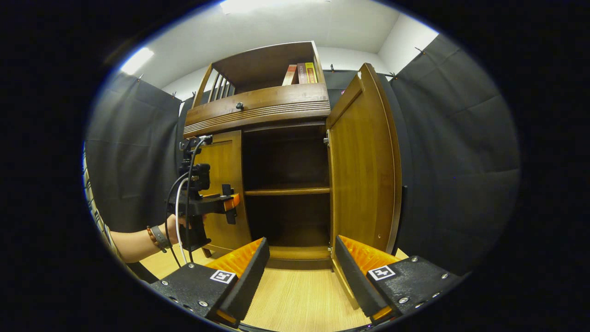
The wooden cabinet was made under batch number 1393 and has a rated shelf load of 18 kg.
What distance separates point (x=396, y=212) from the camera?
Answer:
approximately 5.0 in
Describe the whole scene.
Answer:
A fisheye view shows a brown wooden cabinet with an open right-hand door, a drawer above and a few books on its top shelf. A gripper with orange-lined jaws is in the foreground, and a person's arm reaches in from the left beside another black device with orange tips. Dark curtains hang on both sides and the floor is light wood.
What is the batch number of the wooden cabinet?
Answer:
The wooden cabinet's batch number is 1393.
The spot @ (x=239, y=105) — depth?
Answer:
approximately 17.0 in
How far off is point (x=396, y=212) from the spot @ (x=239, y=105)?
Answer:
approximately 20.6 in
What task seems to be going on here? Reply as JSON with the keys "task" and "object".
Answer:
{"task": "opening or closing doors", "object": "wooden cabinet"}
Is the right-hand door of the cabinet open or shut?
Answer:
Open
